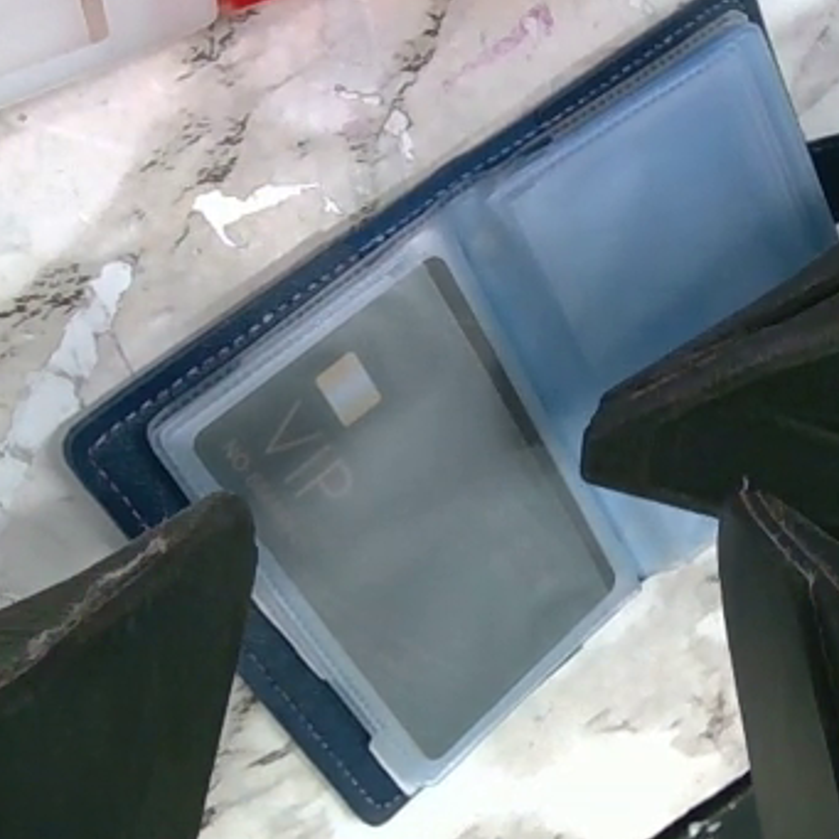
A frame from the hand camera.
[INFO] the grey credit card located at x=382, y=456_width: 5 cm
